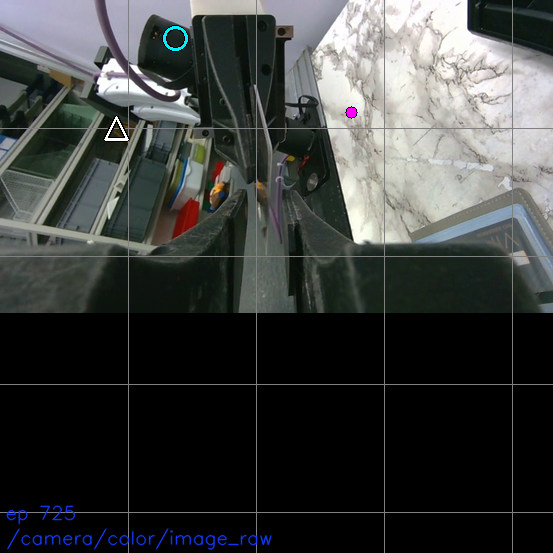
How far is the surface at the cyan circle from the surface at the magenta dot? 28 cm
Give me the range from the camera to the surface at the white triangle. 239 cm
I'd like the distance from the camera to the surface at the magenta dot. 44 cm
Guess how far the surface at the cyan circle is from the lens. 27 cm
